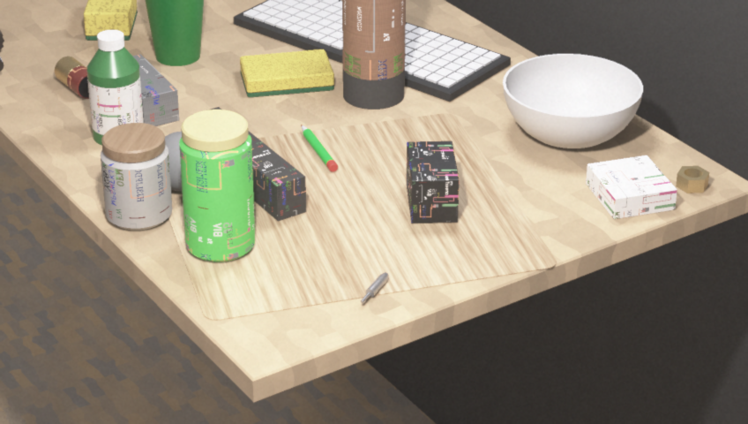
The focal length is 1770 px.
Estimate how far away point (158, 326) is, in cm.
326.6
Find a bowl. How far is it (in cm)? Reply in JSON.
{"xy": [572, 96], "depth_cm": 213.9}
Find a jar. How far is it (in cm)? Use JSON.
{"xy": [217, 185], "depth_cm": 179.8}
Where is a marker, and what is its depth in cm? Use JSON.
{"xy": [319, 149], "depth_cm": 204.0}
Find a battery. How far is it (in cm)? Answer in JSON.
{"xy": [73, 75], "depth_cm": 216.4}
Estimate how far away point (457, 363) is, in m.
2.897
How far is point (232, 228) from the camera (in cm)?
182.9
